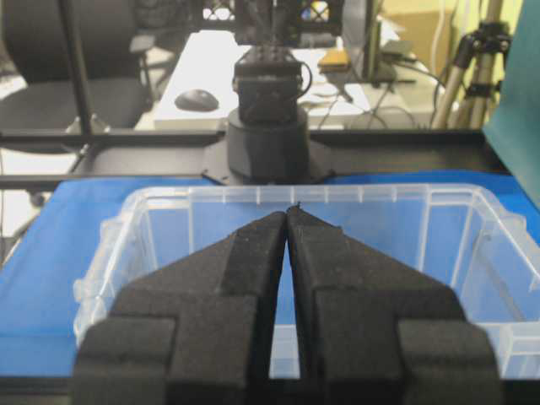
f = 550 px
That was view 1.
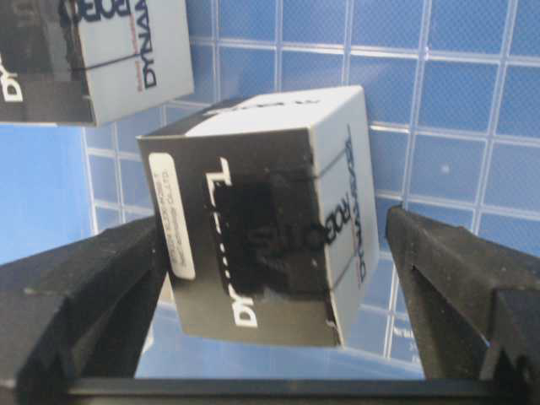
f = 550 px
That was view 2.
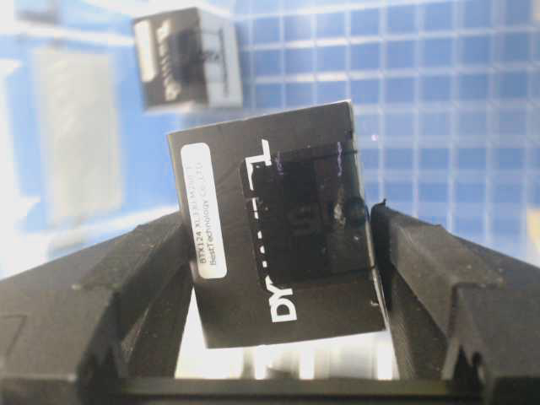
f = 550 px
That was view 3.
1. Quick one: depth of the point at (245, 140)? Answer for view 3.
127 millimetres
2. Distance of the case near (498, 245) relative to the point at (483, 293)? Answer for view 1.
49 millimetres
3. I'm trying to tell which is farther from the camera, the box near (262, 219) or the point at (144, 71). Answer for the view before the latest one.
The point at (144, 71)
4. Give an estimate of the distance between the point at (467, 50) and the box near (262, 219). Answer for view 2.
76 millimetres
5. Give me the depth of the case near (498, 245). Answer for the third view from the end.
419 millimetres
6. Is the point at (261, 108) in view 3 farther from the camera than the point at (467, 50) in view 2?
Yes
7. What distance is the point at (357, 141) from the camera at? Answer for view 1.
891 millimetres
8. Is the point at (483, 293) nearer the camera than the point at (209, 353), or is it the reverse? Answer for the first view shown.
The point at (209, 353)
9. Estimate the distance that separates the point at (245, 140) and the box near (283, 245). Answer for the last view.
26 millimetres
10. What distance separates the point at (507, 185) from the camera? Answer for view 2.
160 millimetres
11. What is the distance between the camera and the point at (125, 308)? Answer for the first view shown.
88 millimetres
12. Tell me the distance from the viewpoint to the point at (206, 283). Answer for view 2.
139 millimetres
